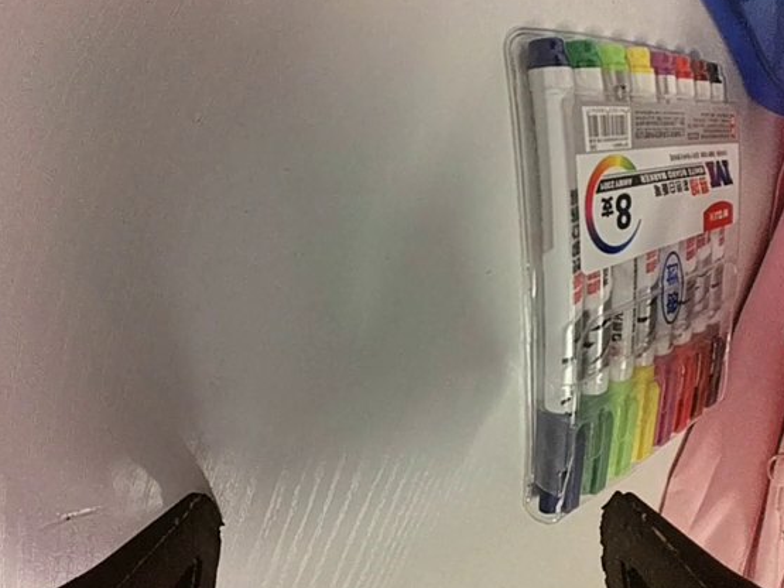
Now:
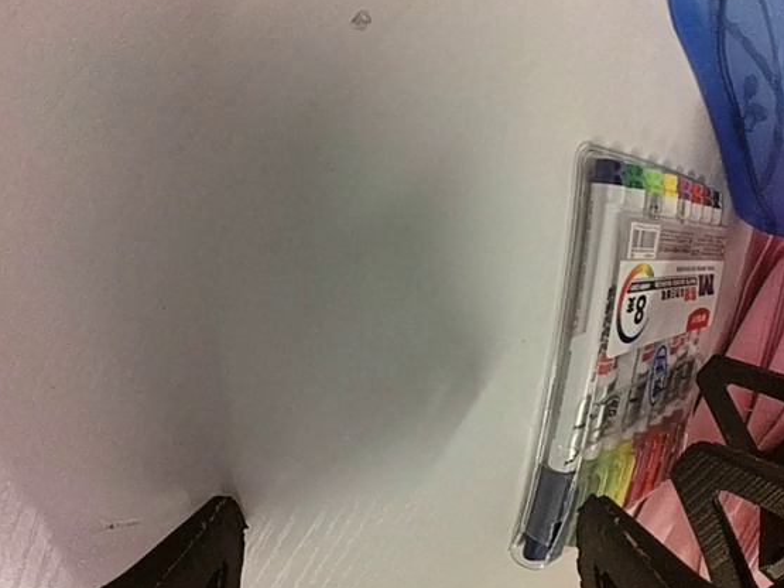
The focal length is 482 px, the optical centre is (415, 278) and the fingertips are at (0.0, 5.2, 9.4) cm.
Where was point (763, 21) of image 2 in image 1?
out of view
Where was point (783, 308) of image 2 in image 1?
out of view
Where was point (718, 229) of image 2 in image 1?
[722, 106]
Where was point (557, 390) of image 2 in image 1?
[538, 320]
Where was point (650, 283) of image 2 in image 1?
[632, 178]
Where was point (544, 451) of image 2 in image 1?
[537, 392]
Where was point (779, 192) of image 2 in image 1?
out of view
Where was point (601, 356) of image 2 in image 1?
[580, 273]
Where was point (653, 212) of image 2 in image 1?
[620, 93]
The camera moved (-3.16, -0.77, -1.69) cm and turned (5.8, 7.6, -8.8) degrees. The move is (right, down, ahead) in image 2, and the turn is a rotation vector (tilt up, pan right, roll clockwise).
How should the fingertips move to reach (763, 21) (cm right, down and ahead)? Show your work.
Same point in image 1: out of view, so can't triangulate
Estimated depth ~ 13.0 cm
Right of the camera ~ 13.0 cm
Down from the camera ~ -9.6 cm
Offset = (right, down, depth) - fingertips = (13.0, -9.6, 13.0) - (0.0, 5.2, 9.4) = (13.0, -14.8, 3.6) cm
Between the fingers? no
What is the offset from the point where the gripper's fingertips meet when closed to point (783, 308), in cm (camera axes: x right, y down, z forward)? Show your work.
Same point in image 1: out of view, so can't triangulate
Estimated depth ~ 22.1 cm
Right of the camera ~ 21.1 cm
Down from the camera ~ 1.8 cm
Offset = (right, down, depth) - fingertips = (21.1, 1.8, 22.1) - (0.0, 5.2, 9.4) = (21.1, -3.4, 12.7) cm
Between the fingers? no
